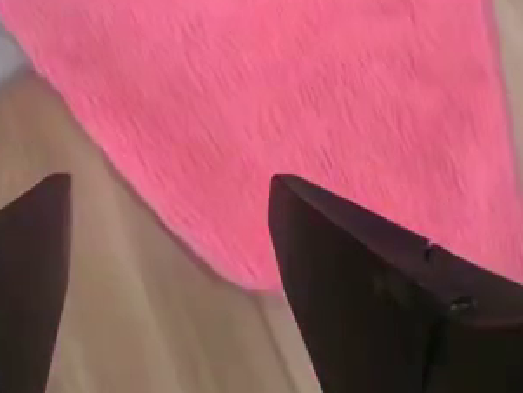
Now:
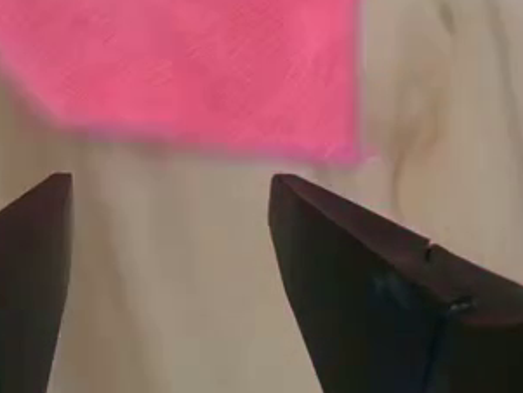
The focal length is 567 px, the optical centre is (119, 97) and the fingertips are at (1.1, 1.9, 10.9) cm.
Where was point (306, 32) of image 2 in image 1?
[473, 170]
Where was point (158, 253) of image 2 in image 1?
out of view
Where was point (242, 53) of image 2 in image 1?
[415, 194]
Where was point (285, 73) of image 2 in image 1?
[463, 213]
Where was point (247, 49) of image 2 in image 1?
[419, 190]
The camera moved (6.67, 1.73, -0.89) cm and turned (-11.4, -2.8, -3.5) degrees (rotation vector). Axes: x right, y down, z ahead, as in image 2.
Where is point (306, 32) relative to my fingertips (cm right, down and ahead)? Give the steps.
Same point in image 1: (473, 170)
Lens distortion: small
Corrected for the turn = (473, 170) rotated by (11.4, 2.8, 3.5) degrees = (507, 80)
Shift in x = 507 - 306 = 201 px
Pixels from centre = 507 - 119 = 388 px
Depth = (focal length * move right - pixels from centre * move ahead) / shift = (567 * 6.67 - 388 * (-0.89)) / 201 = (3781.89 - (-345.32)) / 201 = 4127.21 / 201 = 20.5 cm
Right of the camera = (x - centre x) * depth / focal length = (306 - 119) * 20.5 / 567 = 6.8 cm
Down from the camera = (y - centre y) * depth / focal length = (32 - 97) * 20.5 / 567 = -2.4 cm
From the fingertips = (right, down, depth) - fingertips = (6.8, -2.4, 20.5) - (1.1, 1.9, 10.9) = (5.7, -4.3, 9.6) cm
Between the fingers? no
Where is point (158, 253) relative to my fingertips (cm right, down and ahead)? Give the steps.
Same point in image 1: out of view, so can't triangulate
Depth: about 20.1 cm
Right of the camera = (x - centre x) * depth / focal length = (158 - 119) * 20.1 / 567 = 1.4 cm
Down from the camera = (y - centre y) * depth / focal length = (253 - 97) * 20.1 / 567 = 5.5 cm
From the fingertips = (right, down, depth) - fingertips = (1.4, 5.5, 20.1) - (1.1, 1.9, 10.9) = (0.3, 3.6, 9.2) cm
Between the fingers? no
